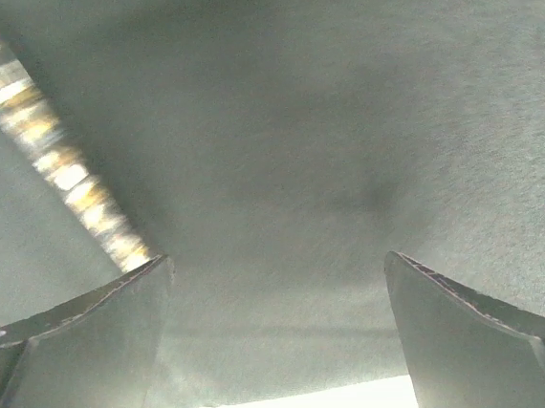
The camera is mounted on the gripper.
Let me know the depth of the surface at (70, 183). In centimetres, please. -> 15.8
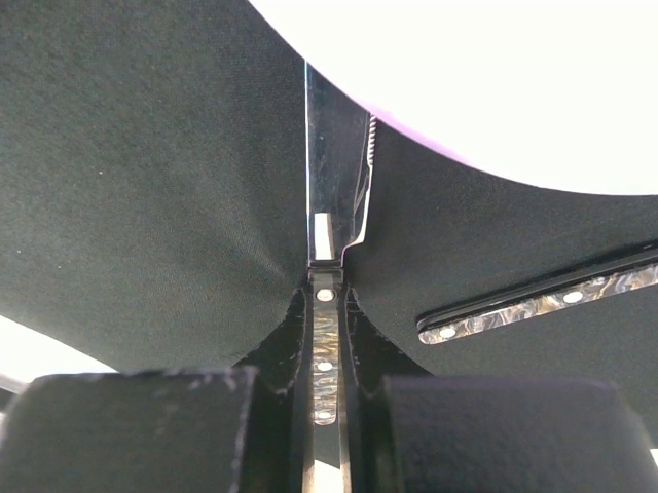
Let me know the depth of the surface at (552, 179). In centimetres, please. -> 8.2
